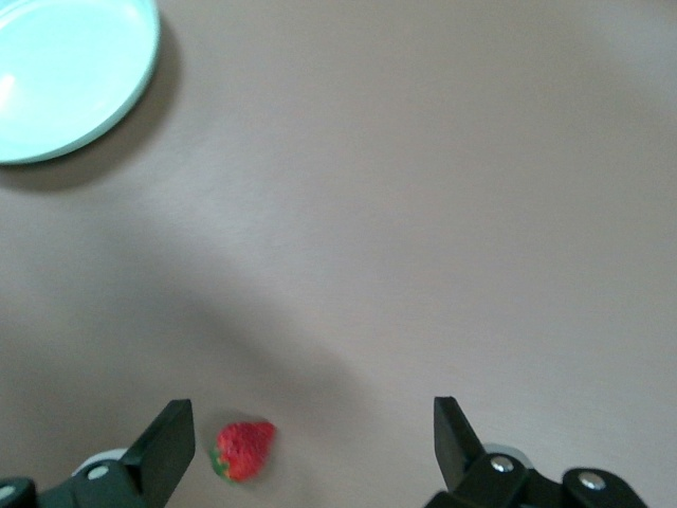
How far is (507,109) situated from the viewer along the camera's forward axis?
0.300 metres

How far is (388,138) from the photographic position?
11.73 inches

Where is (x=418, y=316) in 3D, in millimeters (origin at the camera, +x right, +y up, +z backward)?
(49, -39, -262)

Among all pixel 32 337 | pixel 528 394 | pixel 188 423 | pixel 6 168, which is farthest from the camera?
pixel 6 168

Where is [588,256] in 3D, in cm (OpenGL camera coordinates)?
(16.3, -0.1, -26.7)

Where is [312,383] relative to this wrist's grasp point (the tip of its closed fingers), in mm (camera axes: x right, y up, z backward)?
(-7, -19, -90)

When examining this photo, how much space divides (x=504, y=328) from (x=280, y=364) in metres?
0.142

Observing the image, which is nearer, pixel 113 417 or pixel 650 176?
pixel 113 417

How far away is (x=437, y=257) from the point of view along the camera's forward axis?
0.893 feet

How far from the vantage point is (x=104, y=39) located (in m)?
0.330

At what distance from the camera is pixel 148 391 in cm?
25.6

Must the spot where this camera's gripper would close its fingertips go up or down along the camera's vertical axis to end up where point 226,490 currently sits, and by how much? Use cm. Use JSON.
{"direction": "down", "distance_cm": 7.8}

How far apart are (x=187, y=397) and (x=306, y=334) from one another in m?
0.083

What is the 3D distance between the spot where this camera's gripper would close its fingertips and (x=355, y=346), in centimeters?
9.7

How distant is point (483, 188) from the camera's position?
0.932 feet

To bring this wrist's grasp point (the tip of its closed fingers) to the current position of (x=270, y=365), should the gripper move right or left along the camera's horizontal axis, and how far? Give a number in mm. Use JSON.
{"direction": "left", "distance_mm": 34}

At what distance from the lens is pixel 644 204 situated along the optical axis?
0.275 m

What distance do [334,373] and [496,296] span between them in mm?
114

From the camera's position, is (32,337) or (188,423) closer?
(188,423)

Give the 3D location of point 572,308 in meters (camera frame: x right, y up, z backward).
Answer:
(0.147, -0.034, -0.259)

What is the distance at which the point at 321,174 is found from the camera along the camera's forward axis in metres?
0.293

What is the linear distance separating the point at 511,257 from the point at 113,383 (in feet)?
0.884

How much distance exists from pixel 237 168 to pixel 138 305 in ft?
0.382

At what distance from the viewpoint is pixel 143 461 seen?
0.113 metres

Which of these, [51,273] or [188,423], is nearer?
[188,423]

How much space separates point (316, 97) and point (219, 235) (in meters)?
0.127

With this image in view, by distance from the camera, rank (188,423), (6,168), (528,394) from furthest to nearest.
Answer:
(6,168), (528,394), (188,423)
